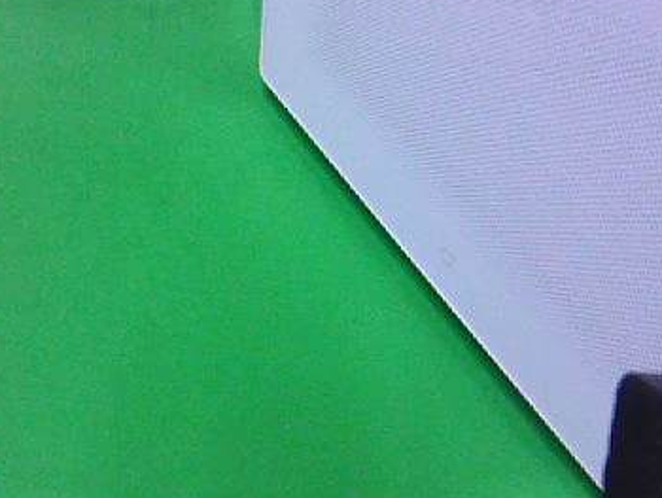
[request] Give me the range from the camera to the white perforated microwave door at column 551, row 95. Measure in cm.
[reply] 31.6 centimeters
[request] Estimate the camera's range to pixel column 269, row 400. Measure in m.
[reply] 0.402 meters
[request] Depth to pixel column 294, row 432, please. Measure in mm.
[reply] 393 millimeters
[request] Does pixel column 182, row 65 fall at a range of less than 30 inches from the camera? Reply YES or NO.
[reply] YES
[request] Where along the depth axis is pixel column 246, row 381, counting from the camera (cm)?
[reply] 40.6 centimeters
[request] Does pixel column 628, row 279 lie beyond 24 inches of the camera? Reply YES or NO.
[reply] NO
